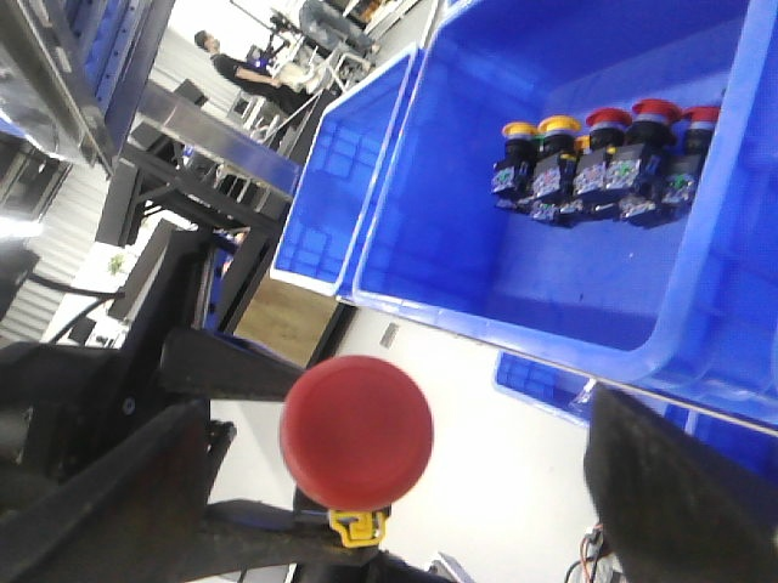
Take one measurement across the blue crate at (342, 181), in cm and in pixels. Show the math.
Physical span ≈ 32.3 cm
Opposite edges: (308, 288), (374, 73)
Span in pixels = sqrt((374 - 308)^2 + (288 - 73)^2) = 225 px
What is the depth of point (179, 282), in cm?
22.9
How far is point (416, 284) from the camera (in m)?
0.665
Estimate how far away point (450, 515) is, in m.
1.854
